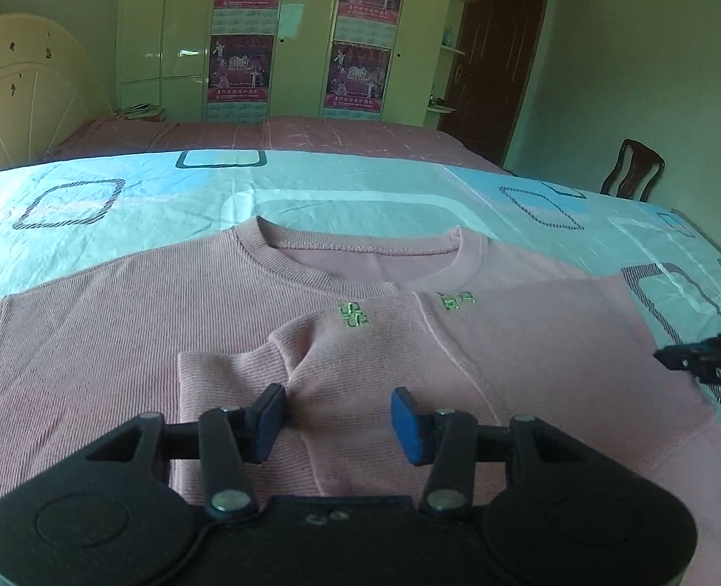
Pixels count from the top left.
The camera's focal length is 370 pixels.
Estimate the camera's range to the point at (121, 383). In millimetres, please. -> About 138 millimetres.
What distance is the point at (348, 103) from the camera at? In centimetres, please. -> Close to 216.5 centimetres.
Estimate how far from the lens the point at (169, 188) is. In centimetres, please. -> 30.8 centimetres.
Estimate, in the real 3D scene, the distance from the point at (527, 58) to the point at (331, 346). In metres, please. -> That's roughly 3.642 metres.
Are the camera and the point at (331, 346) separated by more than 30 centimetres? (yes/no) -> No.
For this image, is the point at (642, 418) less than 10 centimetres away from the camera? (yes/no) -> No.
